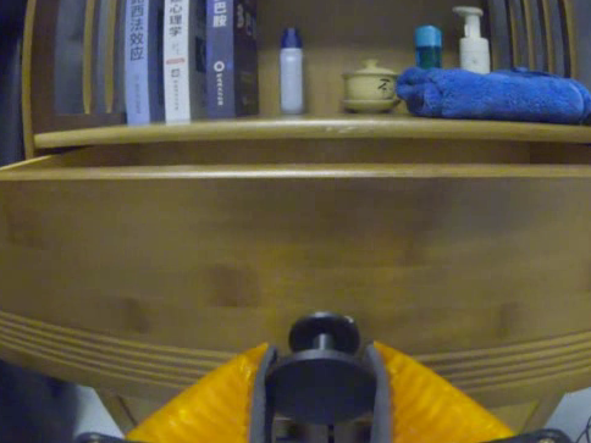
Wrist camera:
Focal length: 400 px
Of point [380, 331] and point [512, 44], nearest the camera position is point [380, 331].
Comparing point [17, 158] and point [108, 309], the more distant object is point [17, 158].
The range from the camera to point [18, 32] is 56.6 centimeters.
